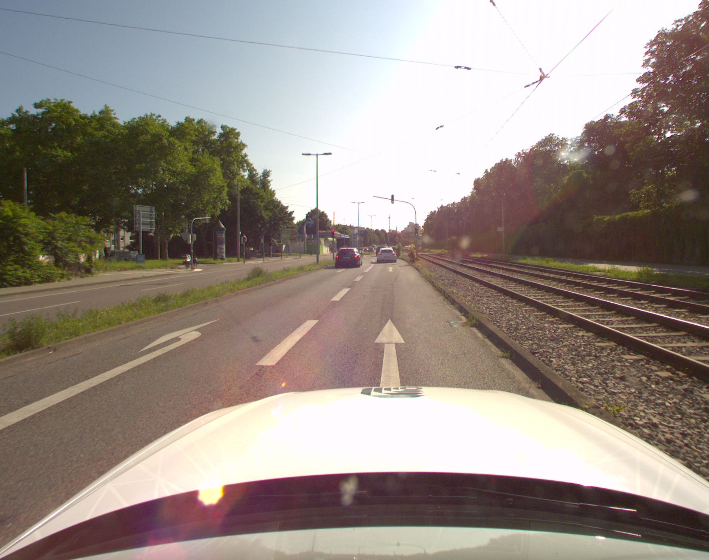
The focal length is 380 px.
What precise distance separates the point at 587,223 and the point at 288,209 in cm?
6301

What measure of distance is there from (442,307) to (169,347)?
617 centimetres

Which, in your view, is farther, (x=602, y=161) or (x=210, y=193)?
(x=210, y=193)

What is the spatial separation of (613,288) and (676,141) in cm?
1095

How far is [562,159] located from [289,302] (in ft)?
133

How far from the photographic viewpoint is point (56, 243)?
21.6 metres

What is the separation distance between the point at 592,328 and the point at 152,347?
24.2 ft

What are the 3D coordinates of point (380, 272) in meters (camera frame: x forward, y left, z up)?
(23.58, -1.73, 0.50)

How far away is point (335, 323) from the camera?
8047 mm

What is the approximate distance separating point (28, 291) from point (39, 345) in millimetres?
15941

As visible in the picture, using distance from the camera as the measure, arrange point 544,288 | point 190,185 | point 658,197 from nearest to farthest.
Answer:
point 544,288 < point 658,197 < point 190,185

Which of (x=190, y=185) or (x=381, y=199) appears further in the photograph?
(x=190, y=185)

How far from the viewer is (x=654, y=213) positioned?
18884 millimetres

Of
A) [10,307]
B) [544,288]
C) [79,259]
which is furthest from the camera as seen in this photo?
[79,259]

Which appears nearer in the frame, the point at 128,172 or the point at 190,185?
the point at 128,172

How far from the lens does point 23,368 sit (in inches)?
220

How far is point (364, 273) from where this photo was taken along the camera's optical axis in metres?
23.3

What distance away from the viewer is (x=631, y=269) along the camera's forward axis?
1720cm

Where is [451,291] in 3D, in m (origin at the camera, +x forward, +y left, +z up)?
(12.47, -3.29, -0.36)

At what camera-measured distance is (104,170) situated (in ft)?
158

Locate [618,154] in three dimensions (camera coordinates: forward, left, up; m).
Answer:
(34.10, -26.23, 12.26)

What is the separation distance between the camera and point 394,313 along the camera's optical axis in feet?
29.5

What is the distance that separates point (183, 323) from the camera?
8.65 m
